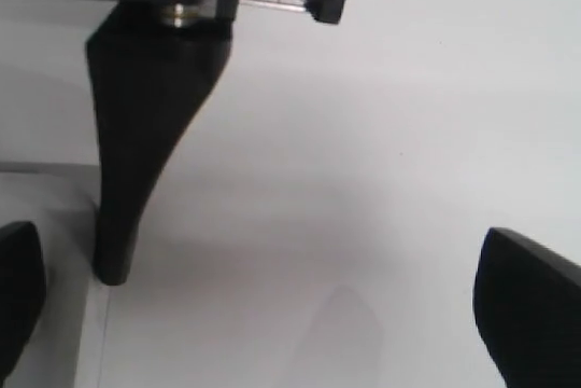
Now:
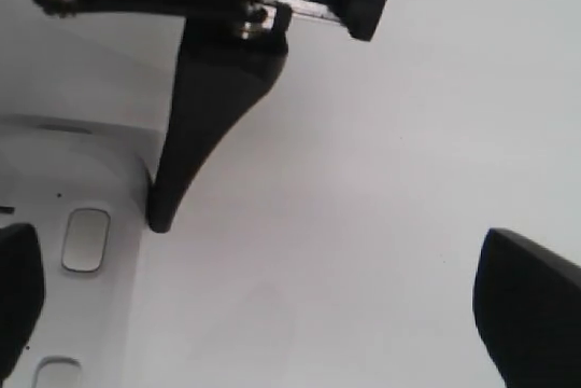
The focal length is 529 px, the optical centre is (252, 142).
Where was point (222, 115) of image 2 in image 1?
[160, 126]
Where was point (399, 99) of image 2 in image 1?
[394, 110]
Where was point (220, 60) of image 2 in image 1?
[144, 53]
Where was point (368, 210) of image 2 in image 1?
[369, 240]
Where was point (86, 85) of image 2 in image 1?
[35, 122]
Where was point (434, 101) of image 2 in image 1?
[434, 110]
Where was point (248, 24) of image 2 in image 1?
[179, 7]
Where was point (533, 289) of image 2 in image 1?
on the gripper
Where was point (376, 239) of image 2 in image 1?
[382, 275]
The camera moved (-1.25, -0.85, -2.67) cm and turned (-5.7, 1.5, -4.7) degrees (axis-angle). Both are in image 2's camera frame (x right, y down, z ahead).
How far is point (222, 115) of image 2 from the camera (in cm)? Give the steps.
Same point in image 1: (160, 126)
Lens distortion: small
Corrected for the turn = (160, 126) rotated by (5.7, -1.5, 4.7) degrees = (149, 65)
Disparity in x = 149 - 222 = -73 px
Pixels from centre = 149 - 252 = -103 px
Depth = (focal length * move right - pixels from centre * move ahead) / disparity = (529 * (-1.25) - (-103) * (-2.67)) / (-73) = (-661.25 - 275.01) / (-73) = -936.26 / (-73) = 12.8 cm
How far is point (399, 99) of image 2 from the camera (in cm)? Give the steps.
Same point in image 1: (394, 110)
Lens distortion: small
Corrected for the turn = (394, 110) rotated by (5.7, -1.5, 4.7) degrees = (385, 68)
Disparity in y = 68 - 99 = -31 px
Pixels from centre = 68 - 142 = -74 px
Depth = (focal length * move down - pixels from centre * move ahead) / disparity = (529 * (-0.85) - (-74) * (-2.67)) / (-31) = (-449.65 - 197.58) / (-31) = -647.23 / (-31) = 20.9 cm
